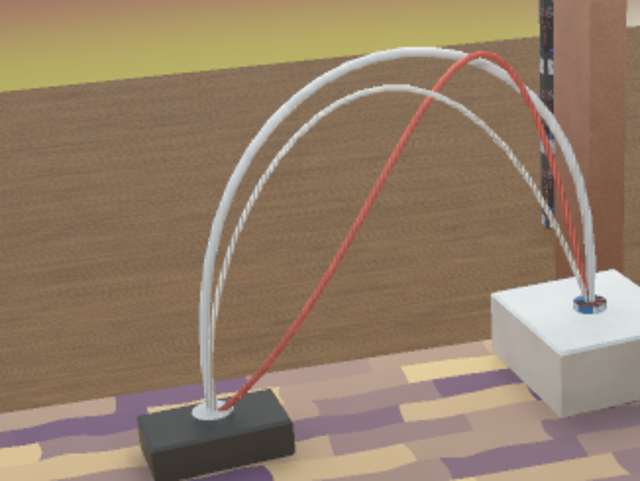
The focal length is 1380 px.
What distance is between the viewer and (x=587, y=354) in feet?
2.834

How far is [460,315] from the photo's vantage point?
2.951 metres

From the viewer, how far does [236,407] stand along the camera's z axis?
2.863ft

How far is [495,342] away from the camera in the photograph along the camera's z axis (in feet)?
3.164

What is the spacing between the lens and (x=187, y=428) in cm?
85.1

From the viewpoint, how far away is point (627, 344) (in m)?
0.870

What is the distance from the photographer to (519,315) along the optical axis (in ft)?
3.012
